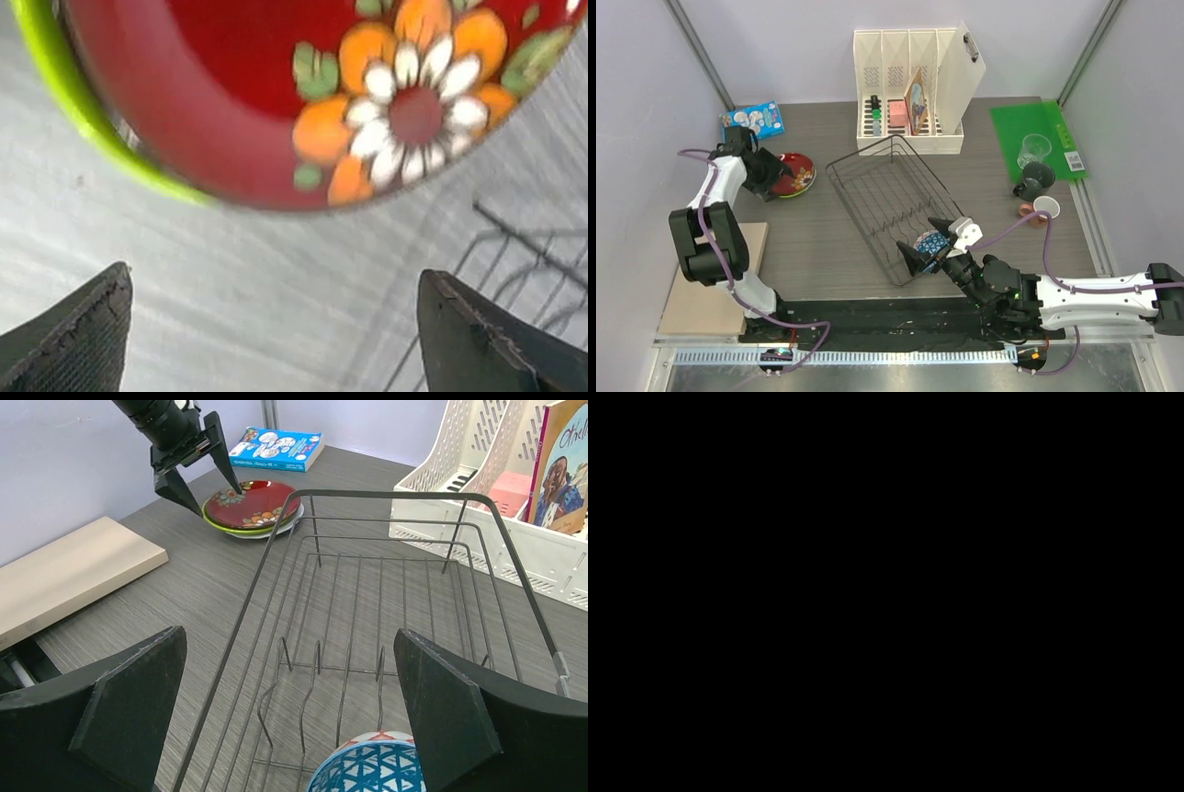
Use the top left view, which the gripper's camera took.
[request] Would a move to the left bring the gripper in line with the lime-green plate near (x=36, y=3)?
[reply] yes
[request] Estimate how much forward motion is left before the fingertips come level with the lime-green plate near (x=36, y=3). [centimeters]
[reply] The along-axis distance from the fingertips to the lime-green plate near (x=36, y=3) works out to 3.0 centimeters.
